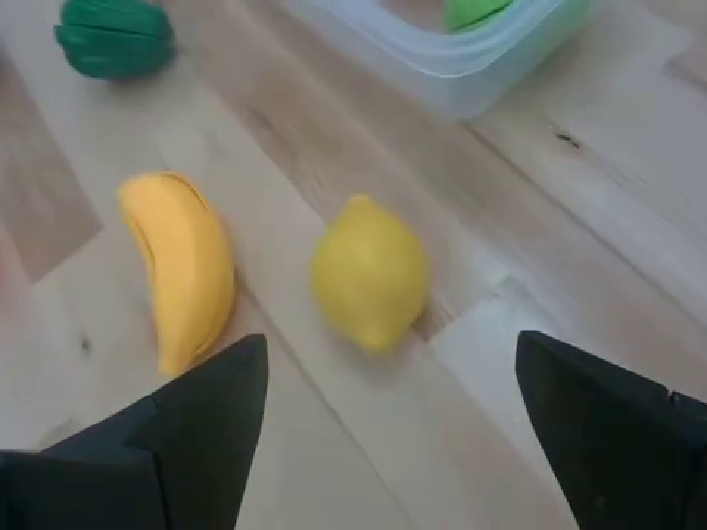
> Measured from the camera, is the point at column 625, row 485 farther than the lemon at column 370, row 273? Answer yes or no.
no
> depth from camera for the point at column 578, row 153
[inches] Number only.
7.9
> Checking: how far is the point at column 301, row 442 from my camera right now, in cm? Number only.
18.4
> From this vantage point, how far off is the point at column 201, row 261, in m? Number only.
0.189
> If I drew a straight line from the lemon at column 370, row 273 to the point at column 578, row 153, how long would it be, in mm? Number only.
110
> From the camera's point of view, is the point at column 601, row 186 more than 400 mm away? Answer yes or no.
no
